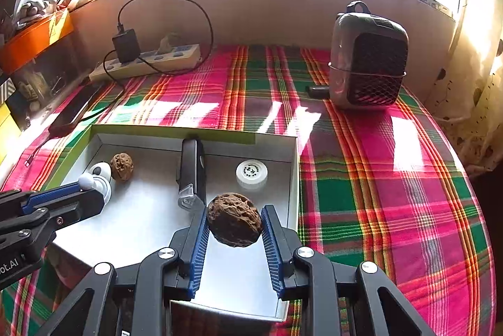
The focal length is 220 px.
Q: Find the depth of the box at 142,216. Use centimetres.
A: Around 17.9 centimetres.
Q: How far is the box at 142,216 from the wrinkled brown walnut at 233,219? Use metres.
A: Around 0.116 metres.
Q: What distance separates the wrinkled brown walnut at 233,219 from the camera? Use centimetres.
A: Around 10.1 centimetres.
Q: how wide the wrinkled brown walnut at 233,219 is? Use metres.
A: Around 0.027 metres.
